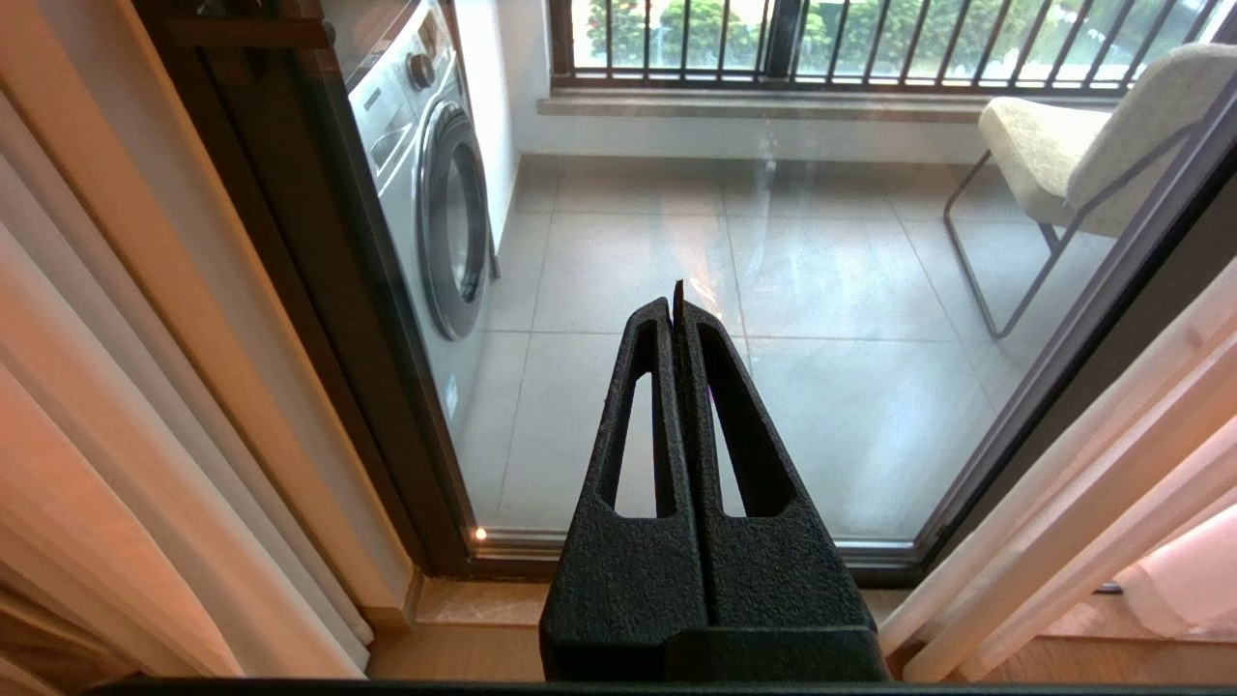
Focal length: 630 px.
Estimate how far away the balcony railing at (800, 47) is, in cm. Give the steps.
Actual size ≈ 49.7 cm
Endpoints: (553, 47), (1171, 47)
Size in the image = 1171 - 553 = 618 px
Depth = focal length × actual size / size in the image = 630 × 49.7 / 618 = 50.7 cm
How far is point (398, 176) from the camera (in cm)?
57.4
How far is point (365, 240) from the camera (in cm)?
57.1
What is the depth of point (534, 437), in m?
0.946
